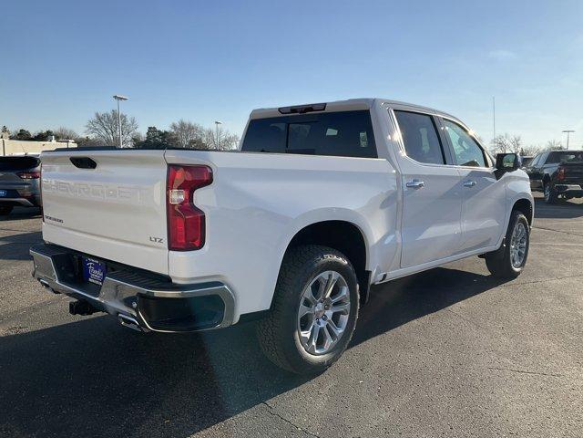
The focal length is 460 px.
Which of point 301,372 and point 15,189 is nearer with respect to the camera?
point 301,372

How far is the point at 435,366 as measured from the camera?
3.45 metres

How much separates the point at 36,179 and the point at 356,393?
10898mm

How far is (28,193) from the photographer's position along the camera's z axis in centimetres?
1115

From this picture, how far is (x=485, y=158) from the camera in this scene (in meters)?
5.31

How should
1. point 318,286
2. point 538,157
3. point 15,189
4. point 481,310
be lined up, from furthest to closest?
point 538,157, point 15,189, point 481,310, point 318,286

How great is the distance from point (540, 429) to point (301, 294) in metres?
1.60

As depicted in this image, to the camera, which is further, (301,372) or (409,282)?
(409,282)

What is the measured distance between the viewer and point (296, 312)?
2998 mm

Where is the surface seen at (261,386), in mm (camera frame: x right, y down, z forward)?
(-202, 1138, 3135)

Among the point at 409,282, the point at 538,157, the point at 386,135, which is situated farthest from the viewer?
the point at 538,157

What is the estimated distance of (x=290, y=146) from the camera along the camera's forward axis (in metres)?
4.66

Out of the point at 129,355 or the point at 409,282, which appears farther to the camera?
the point at 409,282

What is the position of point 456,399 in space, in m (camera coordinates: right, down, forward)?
(1.07, 1.17, 2.99)

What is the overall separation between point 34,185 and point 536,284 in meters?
11.0

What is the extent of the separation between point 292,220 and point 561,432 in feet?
6.50

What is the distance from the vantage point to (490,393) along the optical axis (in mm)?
3068

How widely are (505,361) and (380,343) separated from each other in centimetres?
95

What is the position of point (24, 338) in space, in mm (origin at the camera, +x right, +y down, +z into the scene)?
(-2261, 1013, 3893)

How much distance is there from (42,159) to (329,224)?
226 cm

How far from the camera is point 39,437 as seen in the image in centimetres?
252

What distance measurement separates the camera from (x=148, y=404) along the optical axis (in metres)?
2.87

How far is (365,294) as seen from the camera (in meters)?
3.76
